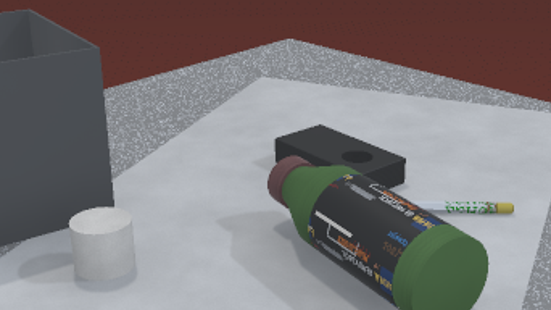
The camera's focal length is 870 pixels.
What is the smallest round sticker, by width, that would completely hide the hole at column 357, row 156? about 0.021 meters
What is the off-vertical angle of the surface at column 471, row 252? about 0°
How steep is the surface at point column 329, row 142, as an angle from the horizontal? about 0°
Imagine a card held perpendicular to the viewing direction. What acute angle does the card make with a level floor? about 68°
